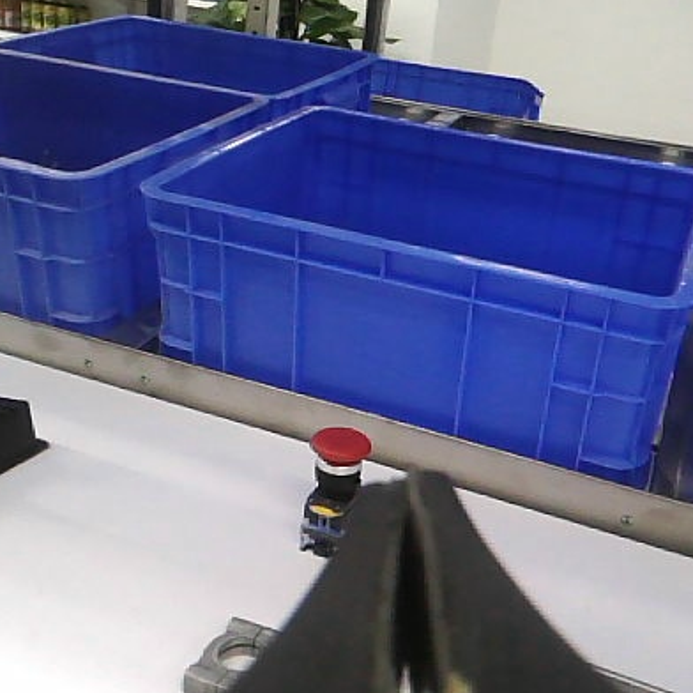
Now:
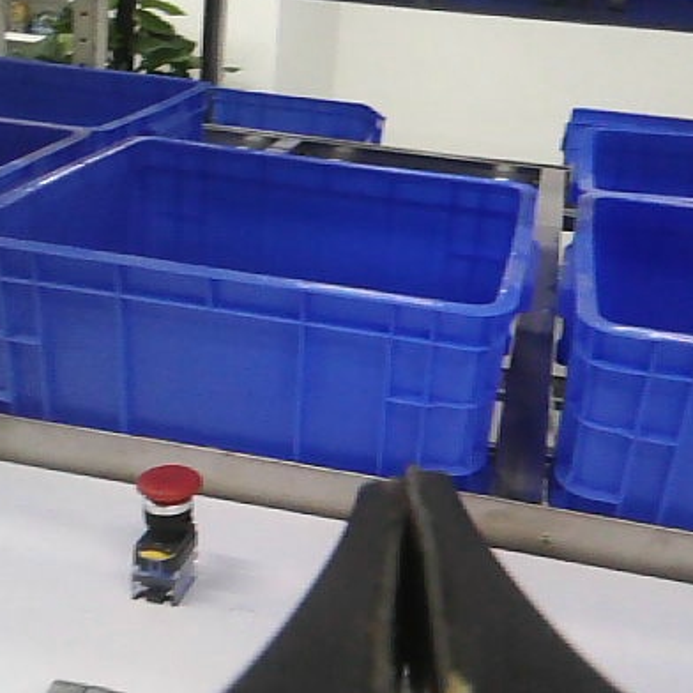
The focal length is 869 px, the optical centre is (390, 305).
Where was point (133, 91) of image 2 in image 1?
[306, 60]
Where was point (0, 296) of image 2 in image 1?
[189, 252]
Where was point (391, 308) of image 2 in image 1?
[567, 293]
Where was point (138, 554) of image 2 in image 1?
[309, 508]
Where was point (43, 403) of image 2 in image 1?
[221, 356]
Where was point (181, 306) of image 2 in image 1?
[357, 275]
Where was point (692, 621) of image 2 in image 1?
out of view
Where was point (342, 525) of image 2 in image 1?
[497, 504]
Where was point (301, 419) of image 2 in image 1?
[464, 396]
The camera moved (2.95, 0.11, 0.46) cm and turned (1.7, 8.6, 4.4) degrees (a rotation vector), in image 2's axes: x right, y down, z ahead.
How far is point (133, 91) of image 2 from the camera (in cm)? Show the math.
In image 1: (306, 60)
Lens distortion: small
Corrected for the turn = (306, 60) rotated by (-1.7, -8.6, -4.4) degrees = (155, 94)
Shift in x = 155 - 133 = 22 px
Pixels from centre = 155 - 390 = -235 px
Depth = (focal length · move right - pixels from centre · move ahead) / shift = (869 · 2.95 - (-235) · 0.46) / 22 = (2563.55 - (-108.1)) / 22 = 2671.65 / 22 = 121.4 cm
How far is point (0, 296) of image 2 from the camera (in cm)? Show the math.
In image 1: (189, 252)
Lens distortion: small
Corrected for the turn = (189, 252) rotated by (-1.7, -8.6, -4.4) degrees = (43, 297)
Shift in x = 43 - 0 = 43 px
Pixels from centre = 43 - 390 = -347 px
Depth = (focal length · move right - pixels from centre · move ahead) / shift = (869 · 2.95 - (-347) · 0.46) / 43 = (2563.55 - (-159.62)) / 43 = 2723.17 / 43 = 63.3 cm
